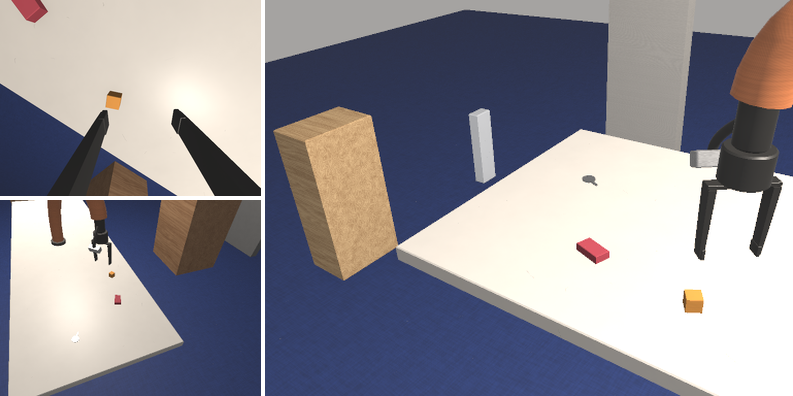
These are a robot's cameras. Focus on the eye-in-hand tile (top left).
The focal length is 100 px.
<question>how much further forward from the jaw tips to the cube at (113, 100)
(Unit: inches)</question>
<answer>2.3 in</answer>
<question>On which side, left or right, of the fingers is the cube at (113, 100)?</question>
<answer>left</answer>
